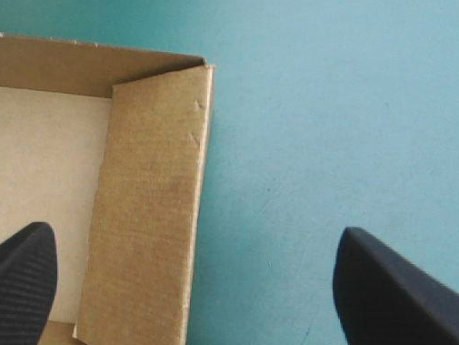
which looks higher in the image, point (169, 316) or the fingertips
the fingertips
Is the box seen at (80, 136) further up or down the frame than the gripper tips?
up
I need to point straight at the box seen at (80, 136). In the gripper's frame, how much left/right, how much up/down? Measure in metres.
left: 0.093 metres, down: 0.055 metres
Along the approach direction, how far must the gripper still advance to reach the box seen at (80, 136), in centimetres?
23.8 centimetres
